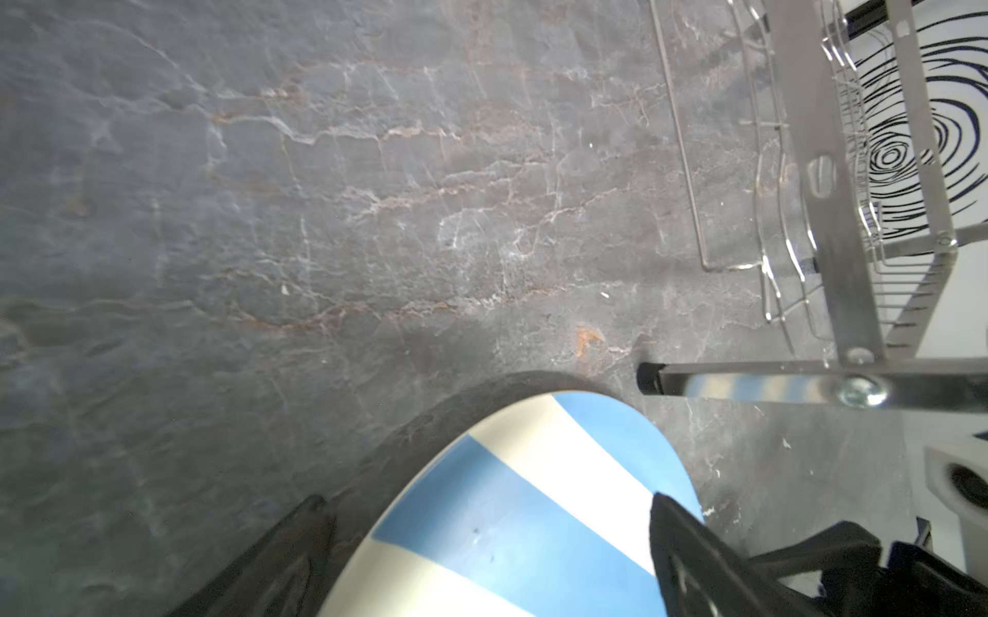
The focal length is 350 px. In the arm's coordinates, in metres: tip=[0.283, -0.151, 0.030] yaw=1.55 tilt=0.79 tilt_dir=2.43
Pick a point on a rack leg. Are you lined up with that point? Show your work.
Rack leg: at (900, 384)
Where the gripper would land if lowered straight down: (454, 489)
Offset right in the picture ≈ 0.106 m
Offset up in the picture ≈ 0.031 m
Picture right, in the arm's axes = (cos(yaw), sin(yaw)) = (cos(1.55), sin(1.55)) = (0.021, 1.000)
Picture up, in the arm's axes = (-sin(yaw), cos(yaw)) = (-1.000, 0.021)
Move = offset right · picture right + offset up · picture up = 0.106 · (0.021, 1.000) + 0.031 · (-1.000, 0.021) = (-0.029, 0.107) m
Goal = tip + move = (0.283, -0.151) + (-0.029, 0.107) = (0.254, -0.044) m
Distance to move = √((-0.029)² + 0.107²) = 0.111 m
Lined up (within 0.02 m)? 0.111 ≥ 0.02, so no
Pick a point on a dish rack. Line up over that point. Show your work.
Dish rack: at (821, 251)
Where the gripper would land if lowered straight down: (454, 489)
Offset right in the picture ≈ 0.105 m
Offset up in the picture ≈ 0.072 m
Picture right, in the arm's axes = (cos(yaw), sin(yaw)) = (cos(1.55), sin(1.55)) = (0.021, 1.000)
Picture up, in the arm's axes = (-sin(yaw), cos(yaw)) = (-1.000, 0.021)
Move = offset right · picture right + offset up · picture up = 0.105 · (0.021, 1.000) + 0.072 · (-1.000, 0.021) = (-0.070, 0.107) m
Goal = tip + move = (0.283, -0.151) + (-0.070, 0.107) = (0.213, -0.044) m
Distance to move = √((-0.070)² + 0.107²) = 0.128 m
Lined up already (within 0.02 m)? 0.128 ≥ 0.02, so no
